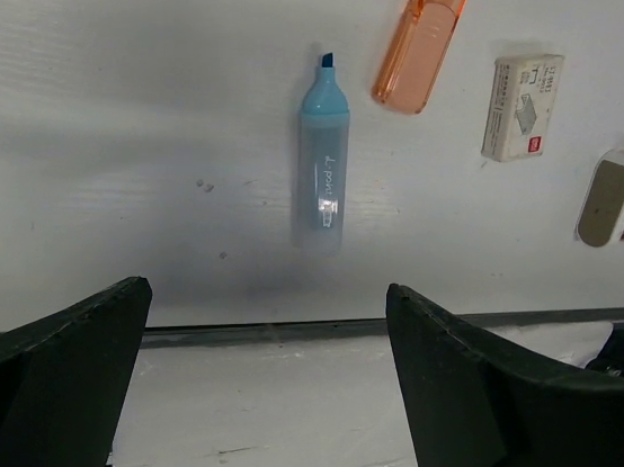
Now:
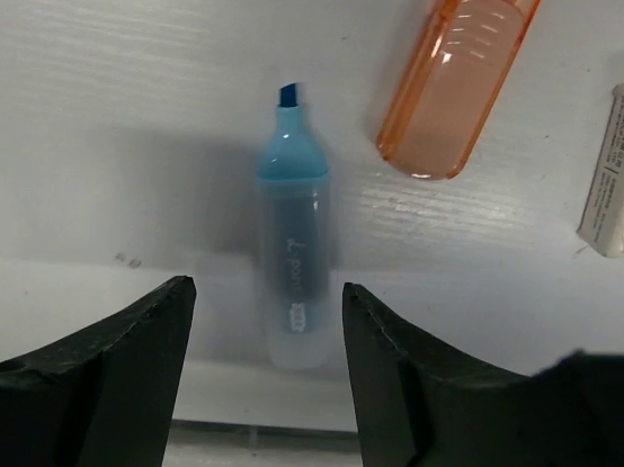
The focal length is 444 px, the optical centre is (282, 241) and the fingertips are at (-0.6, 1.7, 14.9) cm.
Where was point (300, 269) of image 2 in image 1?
[331, 178]
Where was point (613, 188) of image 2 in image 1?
[500, 119]
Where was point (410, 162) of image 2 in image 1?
[397, 103]
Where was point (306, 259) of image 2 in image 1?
[335, 170]
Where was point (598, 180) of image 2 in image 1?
[491, 116]
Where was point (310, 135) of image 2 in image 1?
[338, 86]
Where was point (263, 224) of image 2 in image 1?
[305, 148]
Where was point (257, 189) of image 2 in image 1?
[303, 123]
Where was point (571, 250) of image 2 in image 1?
[479, 164]
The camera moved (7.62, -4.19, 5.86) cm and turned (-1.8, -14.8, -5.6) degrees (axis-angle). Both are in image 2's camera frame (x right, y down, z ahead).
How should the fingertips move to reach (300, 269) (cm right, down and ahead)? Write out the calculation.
Match in image 1: (331, 178)
Lens distortion: small
Without the rotation = (331, 178) rotated by (1.8, 14.8, 5.6) degrees = (461, 170)
Shift in x = 461 - 300 = 161 px
Pixels from centre = 461 - 282 = 179 px
Depth = (focal length * move right - pixels from centre * move ahead) / shift = (444 * 7.62 - 179 * 5.86) / 161 = (3383.28 - 1048.94) / 161 = 2334.34 / 161 = 14.5 cm
Right of the camera = (x - centre x) * depth / focal length = (300 - 282) * 14.5 / 444 = 0.6 cm
Down from the camera = (y - centre y) * depth / focal length = (269 - 241) * 14.5 / 444 = 0.9 cm
Offset = (right, down, depth) - fingertips = (0.6, 0.9, 14.5) - (-0.6, 1.7, 14.9) = (1.2, -0.8, -0.4) cm
Between the fingers? yes
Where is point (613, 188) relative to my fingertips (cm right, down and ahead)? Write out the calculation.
Match in image 1: (500, 119)
Lens distortion: small
Without the rotation = (500, 119) rotated by (1.8, 14.8, 5.6) degrees = (686, 111)
Shift in y = 111 - 188 = -77 px
Pixels from centre = 111 - 241 = -130 px
Depth = (focal length * move down - pixels from centre * move ahead) / shift = (444 * (-4.19) - (-130) * 5.86) / (-77) = (-1860.36 - (-761.8)) / (-77) = -1098.56 / (-77) = 14.3 cm
Right of the camera = (x - centre x) * depth / focal length = (613 - 282) * 14.3 / 444 = 10.7 cm
Down from the camera = (y - centre y) * depth / focal length = (188 - 241) * 14.3 / 444 = -1.7 cm
Offset = (right, down, depth) - fingertips = (10.7, -1.7, 14.3) - (-0.6, 1.7, 14.9) = (11.3, -3.4, -0.6) cm
Between the fingers? no
